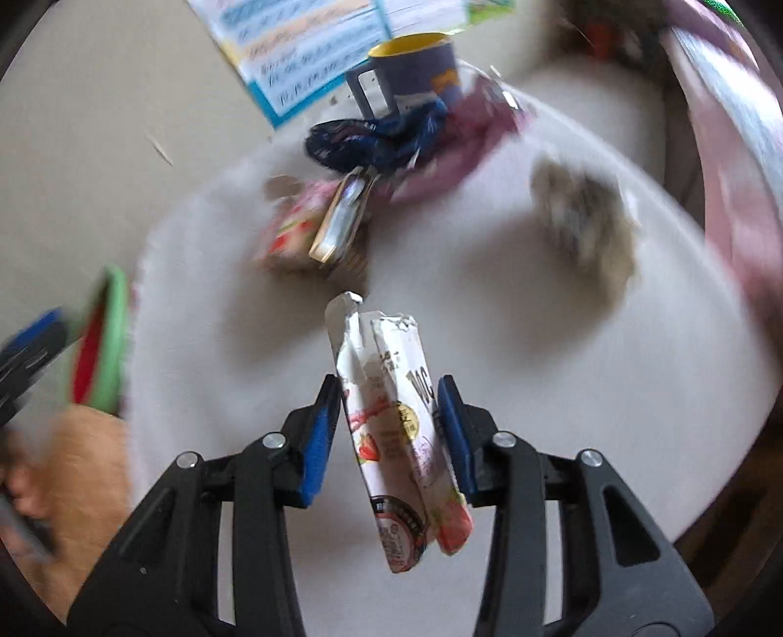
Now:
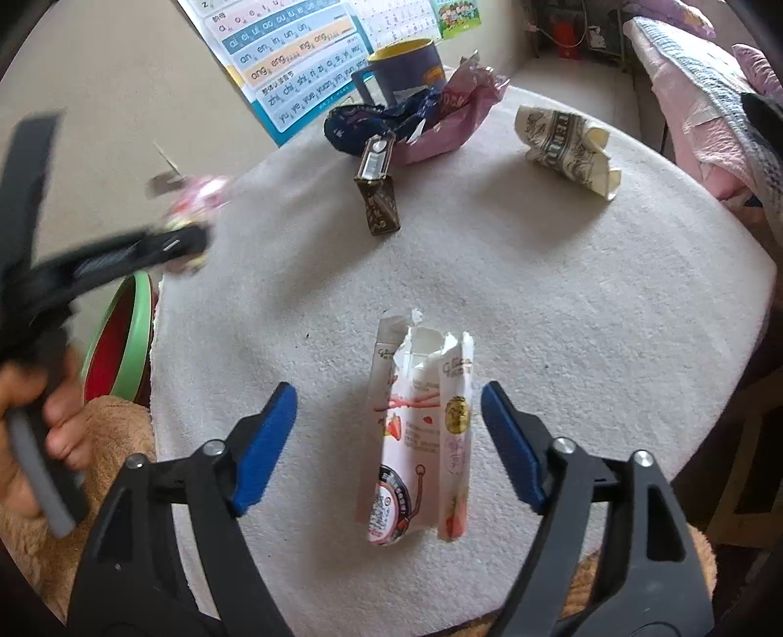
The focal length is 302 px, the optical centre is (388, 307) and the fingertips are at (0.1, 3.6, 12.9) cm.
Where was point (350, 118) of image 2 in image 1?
[335, 136]
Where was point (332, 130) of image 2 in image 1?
[314, 151]
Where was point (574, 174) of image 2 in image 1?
[585, 265]
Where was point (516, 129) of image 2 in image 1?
[532, 182]
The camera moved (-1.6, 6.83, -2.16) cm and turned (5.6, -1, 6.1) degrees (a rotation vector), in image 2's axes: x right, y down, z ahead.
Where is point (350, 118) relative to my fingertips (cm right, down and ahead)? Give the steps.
Match in image 1: (335, 136)
Lens distortion: too large to triangulate
Estimated depth ~ 23.6 cm
Right of the camera ~ -3.5 cm
Down from the camera ~ -17.4 cm
Offset = (right, down, depth) - fingertips = (-3.5, -17.4, 23.6) - (0.1, 3.6, 12.9) = (-3.6, -21.0, 10.7) cm
If I closed now, would that point be between the fingertips? no
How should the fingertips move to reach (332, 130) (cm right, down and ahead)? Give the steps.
Match in image 1: (314, 151)
Lens distortion: too large to triangulate
Estimated depth ~ 24.3 cm
Right of the camera ~ -5.2 cm
Down from the camera ~ -16.5 cm
Offset = (right, down, depth) - fingertips = (-5.2, -16.5, 24.3) - (0.1, 3.6, 12.9) = (-5.3, -20.1, 11.4) cm
If I closed now, would that point be between the fingertips? no
